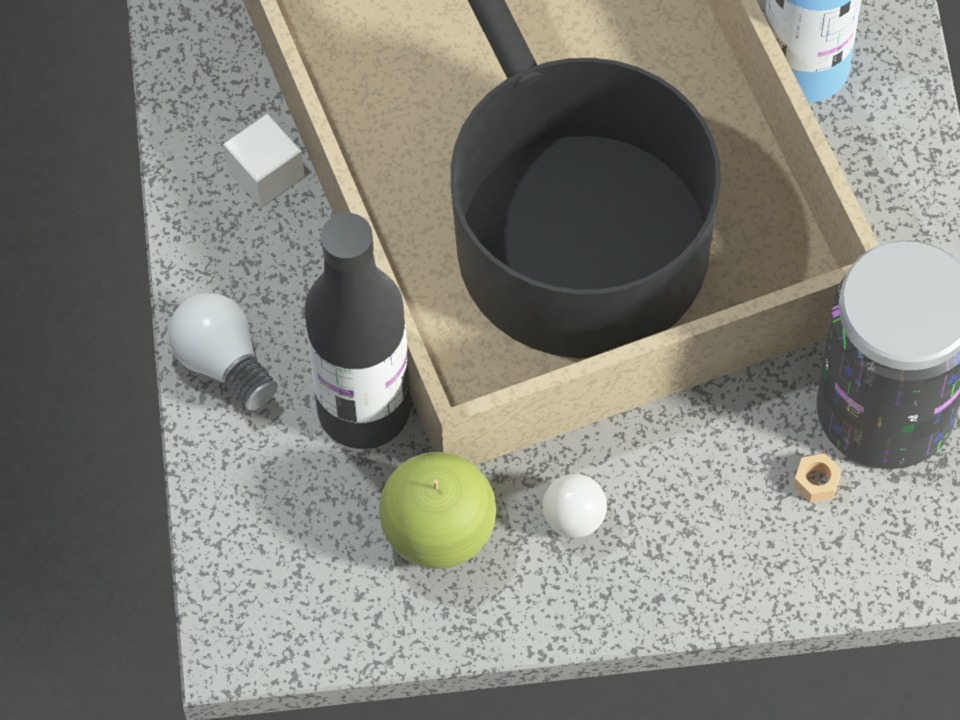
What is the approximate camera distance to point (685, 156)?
2255mm

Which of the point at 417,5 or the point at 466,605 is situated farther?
the point at 417,5

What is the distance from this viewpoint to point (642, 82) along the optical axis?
2.224 metres

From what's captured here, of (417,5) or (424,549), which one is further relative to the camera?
(417,5)

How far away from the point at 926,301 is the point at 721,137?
0.896ft

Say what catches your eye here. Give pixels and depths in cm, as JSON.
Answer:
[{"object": "block", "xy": [264, 160], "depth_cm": 226.0}, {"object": "bottle", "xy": [357, 340], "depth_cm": 207.8}]

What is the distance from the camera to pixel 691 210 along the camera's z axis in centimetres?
227.4

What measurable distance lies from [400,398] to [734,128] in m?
0.311

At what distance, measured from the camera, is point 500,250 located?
7.423 ft

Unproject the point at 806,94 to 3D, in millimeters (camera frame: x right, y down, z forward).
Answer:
(216, -176, 2307)

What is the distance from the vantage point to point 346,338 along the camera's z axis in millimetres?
2077

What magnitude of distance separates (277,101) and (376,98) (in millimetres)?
66

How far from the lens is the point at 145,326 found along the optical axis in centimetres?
298.6

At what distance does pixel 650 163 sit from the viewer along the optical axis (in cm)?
229.0

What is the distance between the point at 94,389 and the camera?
9.711ft

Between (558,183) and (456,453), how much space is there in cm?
21.5

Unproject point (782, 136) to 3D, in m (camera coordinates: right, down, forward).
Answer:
(0.198, -0.146, 2.281)
